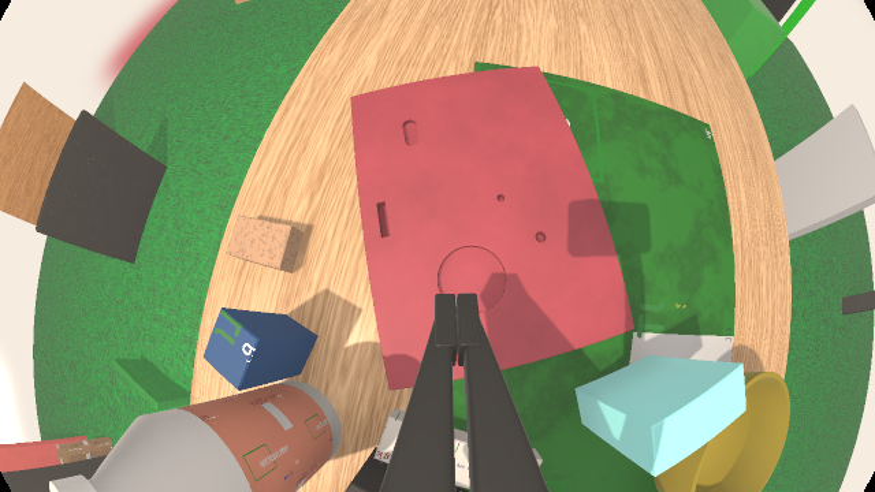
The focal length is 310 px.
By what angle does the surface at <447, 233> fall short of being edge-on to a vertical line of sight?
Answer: Around 90 deg
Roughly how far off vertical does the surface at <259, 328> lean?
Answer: Around 1 deg
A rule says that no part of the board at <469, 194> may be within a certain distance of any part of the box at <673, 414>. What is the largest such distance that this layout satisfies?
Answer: Around 0.023m
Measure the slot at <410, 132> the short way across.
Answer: Around 0.010m
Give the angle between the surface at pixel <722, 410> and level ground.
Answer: Around 0 deg
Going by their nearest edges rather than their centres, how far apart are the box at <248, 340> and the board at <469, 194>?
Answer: Around 0.042m
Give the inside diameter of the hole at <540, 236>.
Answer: Around 0.007m
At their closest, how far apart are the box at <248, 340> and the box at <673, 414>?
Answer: Around 0.162m
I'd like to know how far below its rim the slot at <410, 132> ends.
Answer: Around 0.004m
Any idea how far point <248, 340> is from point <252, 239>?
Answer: Around 0.088m
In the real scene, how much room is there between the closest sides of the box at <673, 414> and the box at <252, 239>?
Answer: Around 0.195m
